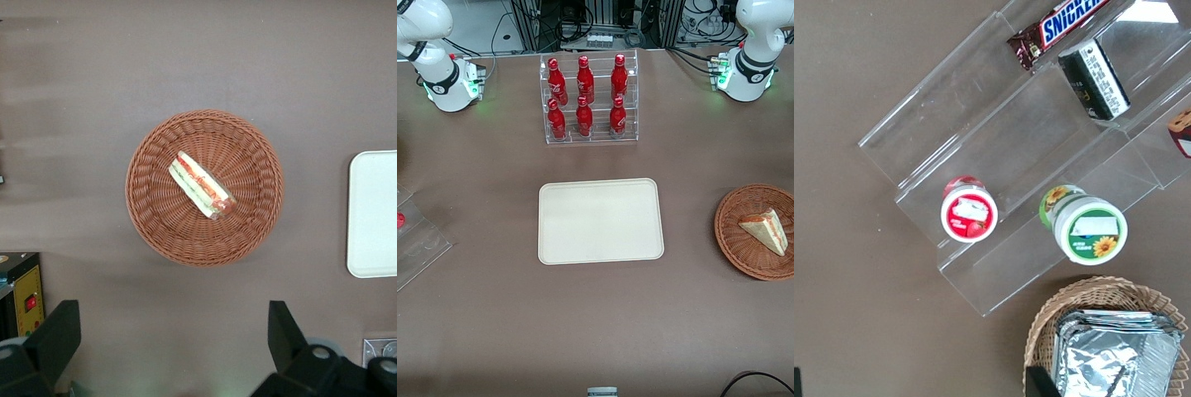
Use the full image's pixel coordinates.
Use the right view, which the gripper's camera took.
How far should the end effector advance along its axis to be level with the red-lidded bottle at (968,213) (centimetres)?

22.0 cm

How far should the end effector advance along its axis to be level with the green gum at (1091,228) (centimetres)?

15.8 cm

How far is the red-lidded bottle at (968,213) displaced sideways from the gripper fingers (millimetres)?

37 mm right

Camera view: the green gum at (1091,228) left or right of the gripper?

Right

